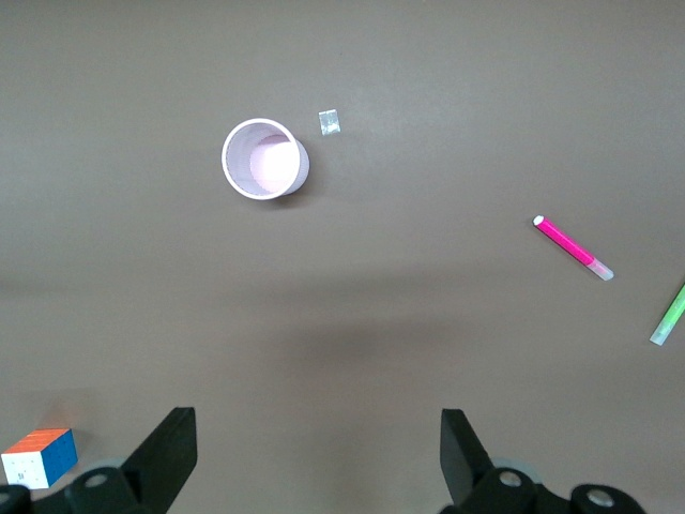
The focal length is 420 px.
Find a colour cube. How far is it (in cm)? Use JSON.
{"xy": [42, 456], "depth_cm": 61.0}
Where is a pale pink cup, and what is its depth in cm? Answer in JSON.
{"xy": [263, 161], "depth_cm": 55.6}
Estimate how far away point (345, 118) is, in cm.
54.4
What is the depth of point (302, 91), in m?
0.540
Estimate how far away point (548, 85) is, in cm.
51.9
